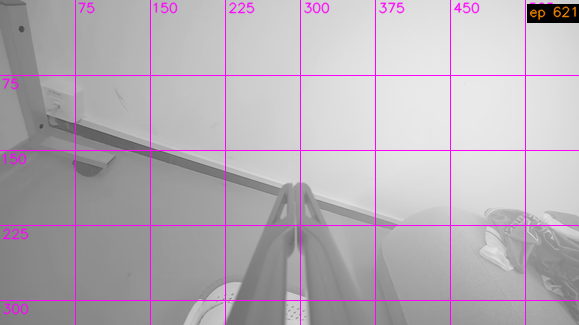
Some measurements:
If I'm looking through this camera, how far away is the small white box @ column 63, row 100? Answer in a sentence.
Judging by eye, the small white box @ column 63, row 100 is 56 cm from the camera.
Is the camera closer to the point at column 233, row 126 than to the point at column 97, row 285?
no
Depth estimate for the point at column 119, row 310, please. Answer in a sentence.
The camera's distance to the point at column 119, row 310 comes out to 41 cm.
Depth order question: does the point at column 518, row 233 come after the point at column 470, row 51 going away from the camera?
no
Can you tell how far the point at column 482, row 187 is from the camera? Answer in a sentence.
The camera sees the point at column 482, row 187 at a depth of 83 cm.
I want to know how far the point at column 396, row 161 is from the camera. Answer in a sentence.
In camera coordinates, the point at column 396, row 161 has a depth of 76 cm.
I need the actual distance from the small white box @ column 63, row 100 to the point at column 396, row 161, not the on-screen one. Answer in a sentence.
The Euclidean distance from the small white box @ column 63, row 100 to the point at column 396, row 161 measures 101 cm.
